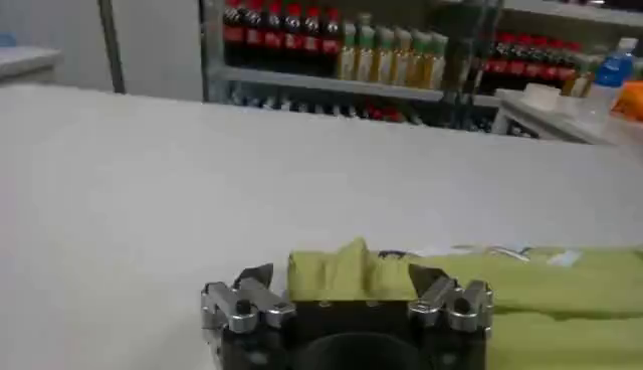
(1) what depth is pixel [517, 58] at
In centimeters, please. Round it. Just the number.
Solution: 133
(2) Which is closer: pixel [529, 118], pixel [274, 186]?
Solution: pixel [274, 186]
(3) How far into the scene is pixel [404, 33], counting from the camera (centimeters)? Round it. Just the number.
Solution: 127
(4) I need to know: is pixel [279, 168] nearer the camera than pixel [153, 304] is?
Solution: Nope
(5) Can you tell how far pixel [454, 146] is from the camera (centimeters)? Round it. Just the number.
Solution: 58
